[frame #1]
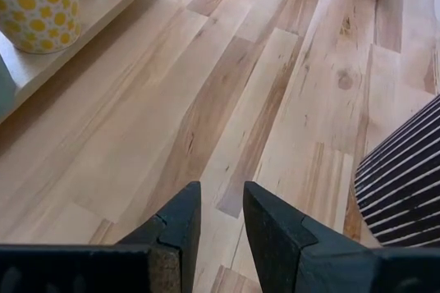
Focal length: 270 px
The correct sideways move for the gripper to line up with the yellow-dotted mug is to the left.
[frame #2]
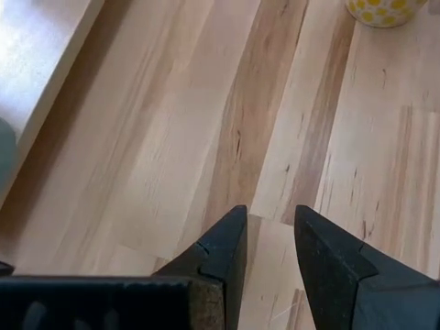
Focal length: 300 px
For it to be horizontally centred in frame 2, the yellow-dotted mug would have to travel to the left.
